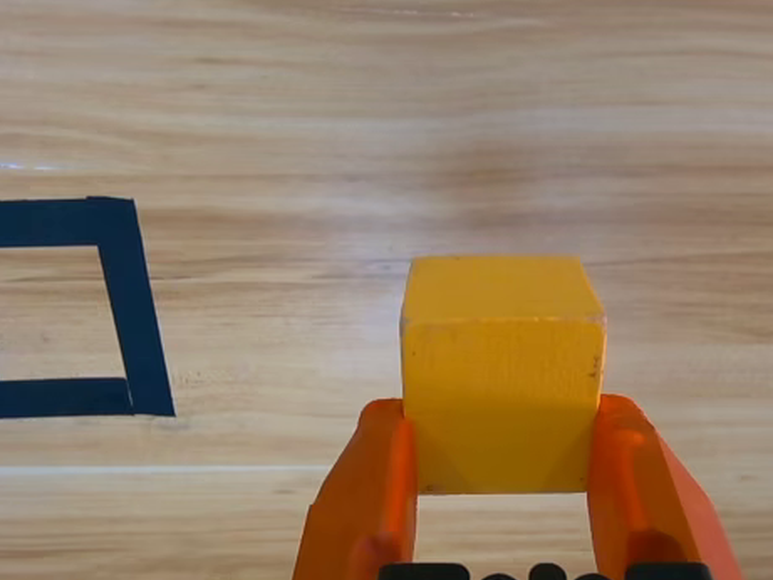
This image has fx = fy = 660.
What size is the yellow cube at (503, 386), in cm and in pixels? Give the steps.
True span: about 5.2 cm
Opposite edges: (503, 257), (503, 491)
Apparent span = 491 - 257 = 234 px
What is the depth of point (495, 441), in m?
0.14
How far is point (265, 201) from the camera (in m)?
0.28
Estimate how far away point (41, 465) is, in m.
0.33
